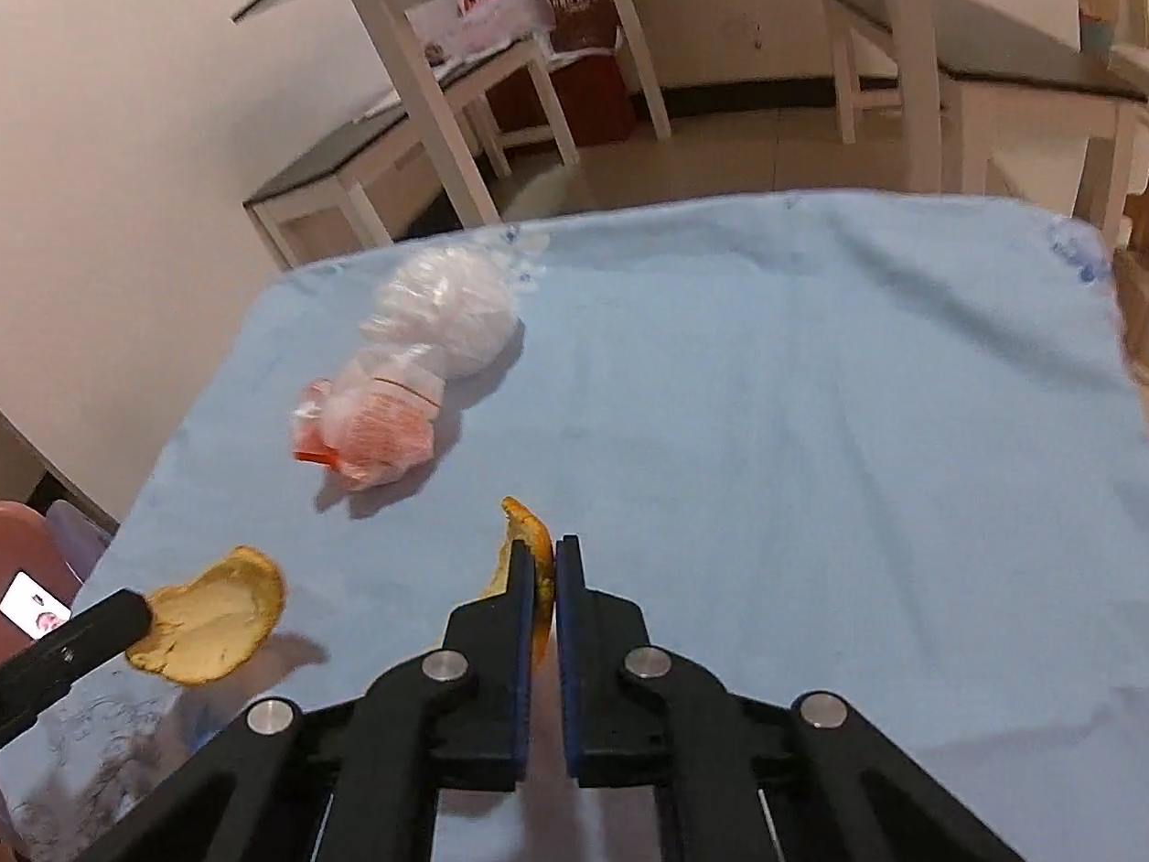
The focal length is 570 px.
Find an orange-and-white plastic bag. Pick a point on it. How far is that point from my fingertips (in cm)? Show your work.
Where the fingertips would meet: pixel (550, 570), depth ≈ 12.9 cm
Orange-and-white plastic bag: pixel (364, 423), depth ≈ 20.9 cm
Forward = object depth - fingertip depth = 20.9 - 12.9 = 8.0 cm
Right of the fingertips ≈ -7.1 cm
Down from the fingertips ≈ -3.3 cm
Total distance = sqrt(forward^2 + right^2 + down^2) = sqrt(8.0^2 + (-7.1)^2 + (-3.3)^2) = 11.2 cm
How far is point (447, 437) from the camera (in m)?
0.239
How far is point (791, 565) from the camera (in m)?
0.149
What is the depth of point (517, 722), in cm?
7.1
